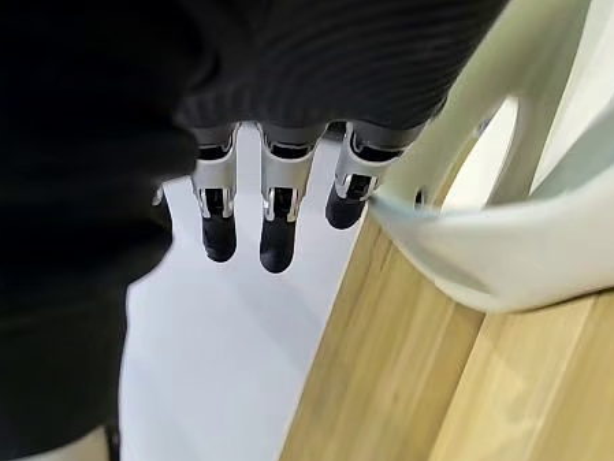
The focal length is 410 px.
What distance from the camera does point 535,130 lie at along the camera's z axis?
7.14 inches

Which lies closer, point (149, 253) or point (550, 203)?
point (149, 253)

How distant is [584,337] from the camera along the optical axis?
114 millimetres

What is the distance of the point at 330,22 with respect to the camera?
55mm

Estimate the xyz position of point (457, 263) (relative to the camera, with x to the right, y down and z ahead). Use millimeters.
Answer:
(51, 12, 151)

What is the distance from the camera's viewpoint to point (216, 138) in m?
0.108

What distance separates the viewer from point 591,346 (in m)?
0.109

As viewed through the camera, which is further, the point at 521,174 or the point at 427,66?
the point at 521,174

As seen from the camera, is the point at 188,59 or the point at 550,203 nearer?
the point at 188,59

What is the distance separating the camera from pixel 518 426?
0.443 feet

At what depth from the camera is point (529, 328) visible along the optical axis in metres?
0.153

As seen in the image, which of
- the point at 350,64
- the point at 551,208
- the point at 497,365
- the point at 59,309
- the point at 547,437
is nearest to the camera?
the point at 59,309

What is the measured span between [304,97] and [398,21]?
0.021 metres

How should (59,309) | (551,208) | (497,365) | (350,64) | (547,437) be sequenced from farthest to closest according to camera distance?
(497,365) → (551,208) → (547,437) → (350,64) → (59,309)

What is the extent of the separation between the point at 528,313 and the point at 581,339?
5.0 centimetres

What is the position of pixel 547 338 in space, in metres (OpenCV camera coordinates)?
(0.072, 0.033, 0.133)

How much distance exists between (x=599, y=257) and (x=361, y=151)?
0.239 ft

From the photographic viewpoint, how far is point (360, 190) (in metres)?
0.139

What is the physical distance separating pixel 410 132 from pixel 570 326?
0.251ft

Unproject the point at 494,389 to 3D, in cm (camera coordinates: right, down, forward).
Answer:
(6.9, 5.9, 15.7)

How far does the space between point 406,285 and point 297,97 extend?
0.519ft

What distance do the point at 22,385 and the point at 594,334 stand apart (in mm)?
124

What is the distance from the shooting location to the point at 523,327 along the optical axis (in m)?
0.159
